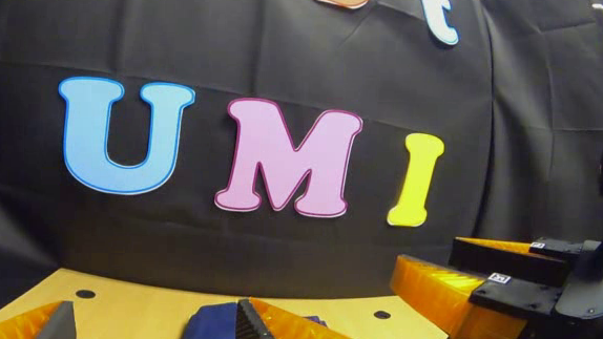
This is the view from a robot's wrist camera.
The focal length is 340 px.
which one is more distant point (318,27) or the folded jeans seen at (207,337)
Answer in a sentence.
Of point (318,27) and the folded jeans seen at (207,337), the one with the larger depth is point (318,27).
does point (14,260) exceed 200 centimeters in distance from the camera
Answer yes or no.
no
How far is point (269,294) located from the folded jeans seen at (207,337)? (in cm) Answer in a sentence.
The 3D distance between point (269,294) and the folded jeans seen at (207,337) comes to 31.3 centimeters.
